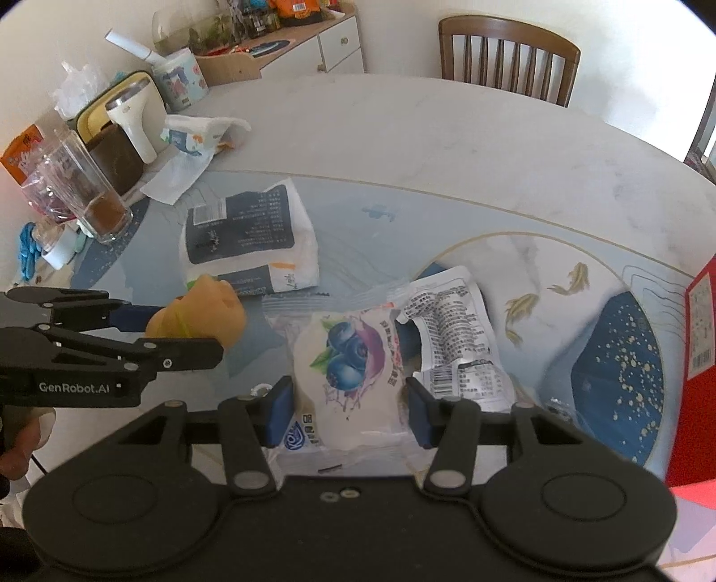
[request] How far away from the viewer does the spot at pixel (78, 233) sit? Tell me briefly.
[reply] 38.8 cm, roughly.
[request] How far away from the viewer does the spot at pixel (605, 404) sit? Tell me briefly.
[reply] 18.8 cm, roughly.
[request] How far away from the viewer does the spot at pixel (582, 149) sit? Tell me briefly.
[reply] 33.1 cm, roughly.
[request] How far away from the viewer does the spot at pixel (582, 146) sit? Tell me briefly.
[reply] 33.5 cm, roughly.
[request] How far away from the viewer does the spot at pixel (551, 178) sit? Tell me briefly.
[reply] 30.8 cm, roughly.
